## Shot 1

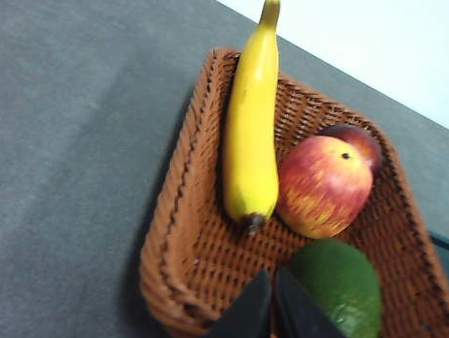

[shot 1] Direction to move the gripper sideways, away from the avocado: left.
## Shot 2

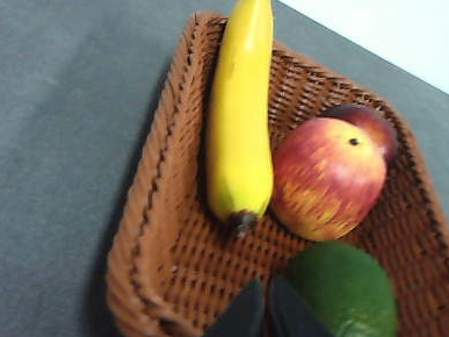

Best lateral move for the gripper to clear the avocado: left.
